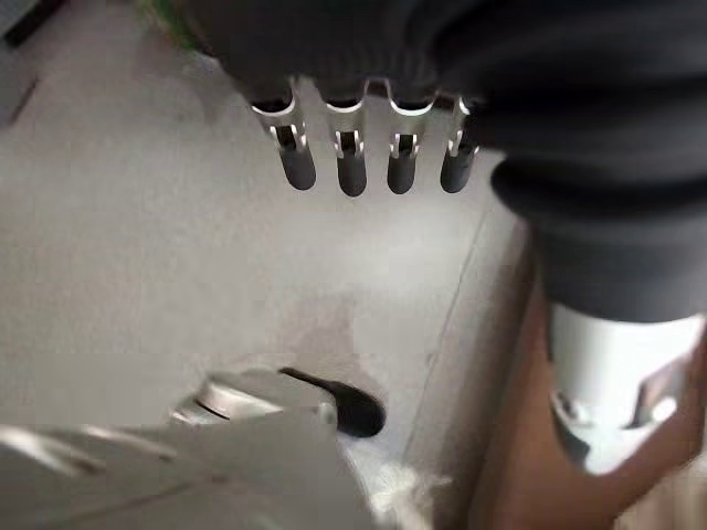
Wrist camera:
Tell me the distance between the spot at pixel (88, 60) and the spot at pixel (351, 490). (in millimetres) 1054 millimetres.
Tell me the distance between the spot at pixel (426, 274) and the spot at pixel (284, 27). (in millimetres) 581 millimetres.
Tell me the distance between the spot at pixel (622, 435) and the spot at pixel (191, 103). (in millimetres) 878 millimetres.
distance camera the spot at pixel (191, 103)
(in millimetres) 735 millimetres.
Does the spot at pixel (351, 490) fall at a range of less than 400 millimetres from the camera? Yes.
